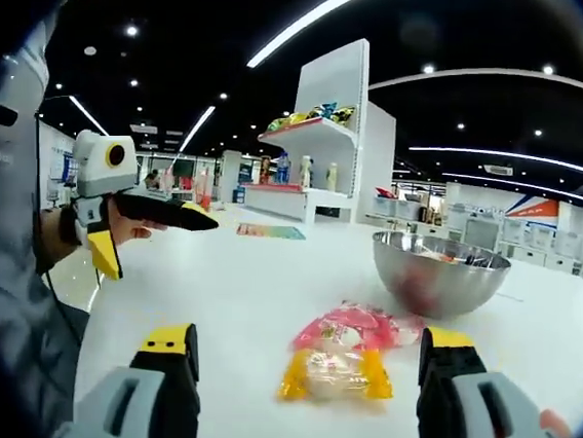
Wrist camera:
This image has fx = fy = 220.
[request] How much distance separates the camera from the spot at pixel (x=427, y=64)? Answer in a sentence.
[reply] The distance from the camera to the spot at pixel (x=427, y=64) comes out to 1.91 m.
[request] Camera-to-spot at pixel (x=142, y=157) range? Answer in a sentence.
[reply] The spot at pixel (x=142, y=157) lies at roughly 5.44 m from the camera.
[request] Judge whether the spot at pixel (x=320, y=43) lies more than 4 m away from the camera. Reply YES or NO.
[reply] NO.
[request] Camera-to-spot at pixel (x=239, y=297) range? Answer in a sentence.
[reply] The distance from the camera to the spot at pixel (x=239, y=297) is 0.25 m.
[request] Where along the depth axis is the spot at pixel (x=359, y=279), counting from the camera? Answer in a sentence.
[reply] In camera coordinates, the spot at pixel (x=359, y=279) has a depth of 0.35 m.
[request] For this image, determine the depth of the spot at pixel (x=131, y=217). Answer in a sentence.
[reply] Measured from the camera, the spot at pixel (x=131, y=217) is 0.21 m away.
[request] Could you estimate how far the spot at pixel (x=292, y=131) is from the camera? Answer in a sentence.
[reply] The range from the camera to the spot at pixel (x=292, y=131) is 1.23 m.
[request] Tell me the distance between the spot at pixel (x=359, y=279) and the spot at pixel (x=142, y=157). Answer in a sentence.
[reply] Going straight from the spot at pixel (x=359, y=279) to the spot at pixel (x=142, y=157) covers 7.33 m.
